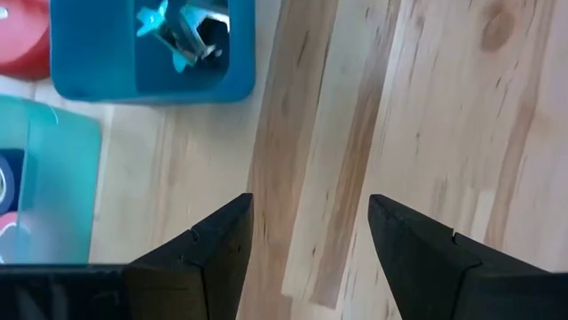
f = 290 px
Question: Report the blue bin at pixel (111, 66)'s offset above or below the gripper's aim line in the gripper's own frame. A rough figure will do. Reply in plain English.
Answer: For the arm to point straight at the blue bin at pixel (111, 66), its up/down shift in the gripper's own frame is 2 in up.

Question: What is the projected distance from the fingertips to the blue bin at pixel (111, 66) along the approach direction? A rough figure will do. Reply in plain English.
Answer: The forward offset of the blue bin at pixel (111, 66) from the gripper's fingertips along the tool axis is 6 in.

Question: Which way is the blue bin at pixel (111, 66) from the fingertips, left or right, and how far? A rough figure will do. Reply in plain English.
Answer: The side-to-side move that centers the gripper on the blue bin at pixel (111, 66) is 6 in to the left.

